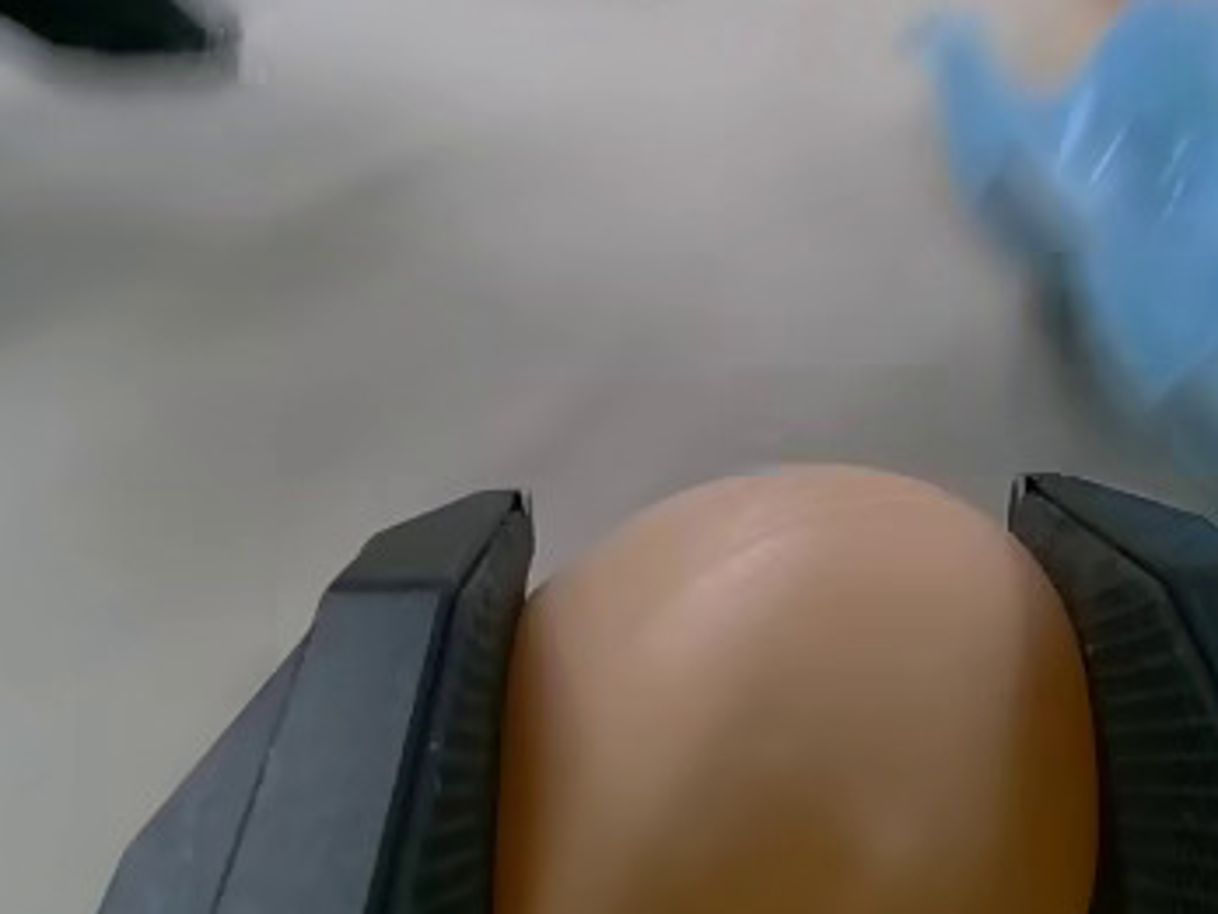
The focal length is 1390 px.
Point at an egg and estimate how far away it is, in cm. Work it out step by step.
Position in the image: (799, 779)
Endpoints: (501, 820), (1092, 841)
Span in pixels = √((1092 - 501)² + (841 - 820)²) = 591 px
Physical span ≈ 3.4 cm
Depth = focal length · physical span / span in pixels = 1390 · 3.4 / 591 = 8.0 cm
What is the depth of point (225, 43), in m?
0.165
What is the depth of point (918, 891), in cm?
7.4
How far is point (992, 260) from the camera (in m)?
0.207
